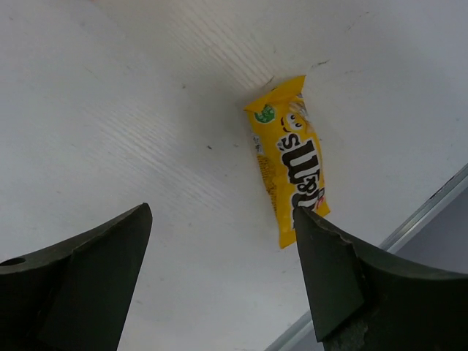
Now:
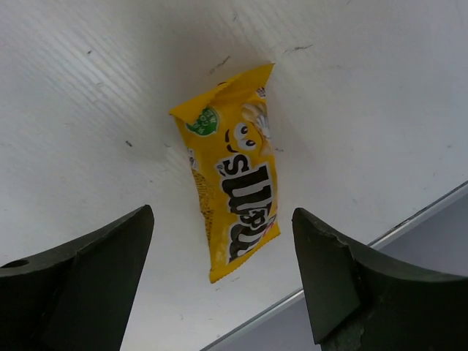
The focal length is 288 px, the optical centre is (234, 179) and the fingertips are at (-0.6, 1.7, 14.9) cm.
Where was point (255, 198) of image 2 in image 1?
[307, 165]
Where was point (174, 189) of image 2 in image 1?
[243, 180]
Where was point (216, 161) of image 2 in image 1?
[277, 140]
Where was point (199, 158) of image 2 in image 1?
[264, 142]
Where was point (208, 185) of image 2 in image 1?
[270, 166]
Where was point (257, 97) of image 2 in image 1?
[297, 98]
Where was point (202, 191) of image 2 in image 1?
[265, 174]
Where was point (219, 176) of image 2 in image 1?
[279, 152]
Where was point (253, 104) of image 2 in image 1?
[295, 102]
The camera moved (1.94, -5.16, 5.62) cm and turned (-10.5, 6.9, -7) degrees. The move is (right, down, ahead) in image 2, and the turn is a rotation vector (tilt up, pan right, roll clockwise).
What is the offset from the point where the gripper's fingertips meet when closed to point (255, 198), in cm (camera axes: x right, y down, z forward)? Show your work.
In image 1: (307, 165)
Lens distortion: small
Without the rotation = (307, 165) rotated by (10.5, -6.9, 7) degrees = (277, 119)
Parallax in y = 119 - 198 = -79 px
Pixels from centre = 119 - 179 = -60 px
Depth = (focal length × move down - pixels from centre × move ahead) / parallax = (288 × (-5.16) - (-60) × 5.62) / (-79) = (-1486.08 - (-337.2)) / (-79) = -1148.88 / (-79) = 14.5 cm
Right of the camera = (x - centre x) × depth / focal length = (255 - 234) × 14.5 / 288 = 1.1 cm
Down from the camera = (y - centre y) × depth / focal length = (198 - 179) × 14.5 / 288 = 1.0 cm
Offset = (right, down, depth) - fingertips = (1.1, 1.0, 14.5) - (-0.6, 1.7, 14.9) = (1.7, -0.7, -0.4) cm
Between the fingers? yes
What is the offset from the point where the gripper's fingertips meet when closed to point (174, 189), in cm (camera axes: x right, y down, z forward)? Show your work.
In image 1: (243, 180)
Lens distortion: small
Without the rotation = (243, 180) rotated by (10.5, -6.9, 7) degrees = (211, 126)
Parallax in y = 126 - 189 = -63 px
Pixels from centre = 126 - 179 = -53 px
Depth = (focal length × move down - pixels from centre × move ahead) / parallax = (288 × (-5.16) - (-53) × 5.62) / (-63) = (-1486.08 - (-297.86)) / (-63) = -1188.22 / (-63) = 18.9 cm
Right of the camera = (x - centre x) × depth / focal length = (174 - 234) × 18.9 / 288 = -3.9 cm
Down from the camera = (y - centre y) × depth / focal length = (189 - 179) × 18.9 / 288 = 0.7 cm
Offset = (right, down, depth) - fingertips = (-3.9, 0.7, 18.9) - (-0.6, 1.7, 14.9) = (-3.3, -1.0, 4.0) cm
Between the fingers? no
